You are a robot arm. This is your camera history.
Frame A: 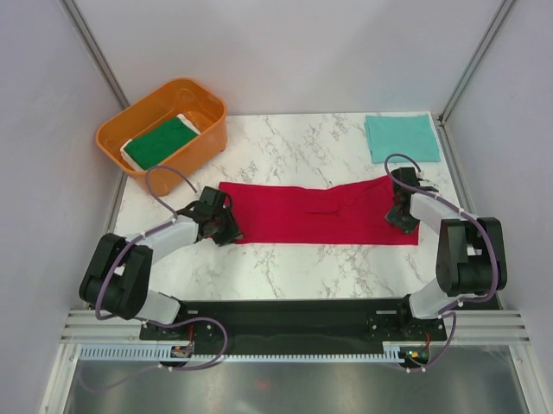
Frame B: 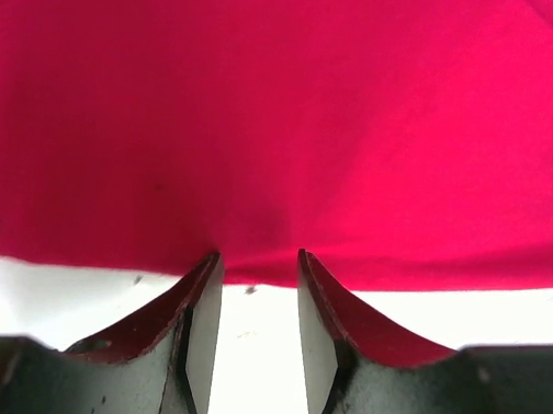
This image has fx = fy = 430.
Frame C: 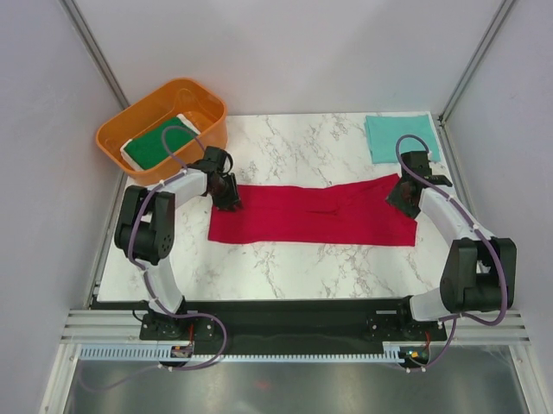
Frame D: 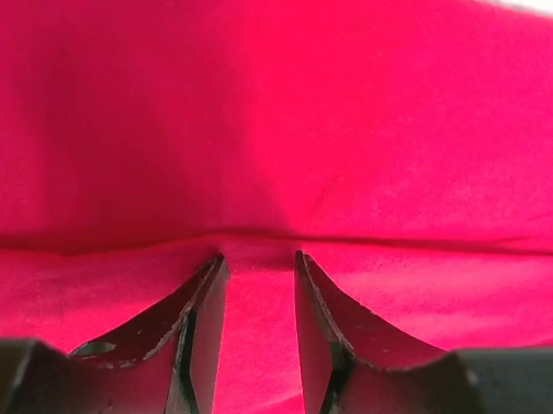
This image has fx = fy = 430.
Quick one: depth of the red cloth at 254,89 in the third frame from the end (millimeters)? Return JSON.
{"result_mm": 129}
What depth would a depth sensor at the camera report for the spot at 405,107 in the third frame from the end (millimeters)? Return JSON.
{"result_mm": 153}
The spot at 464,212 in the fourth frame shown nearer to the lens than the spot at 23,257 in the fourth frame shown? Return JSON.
{"result": false}
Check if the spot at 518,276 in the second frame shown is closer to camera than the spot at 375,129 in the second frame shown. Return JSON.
{"result": false}
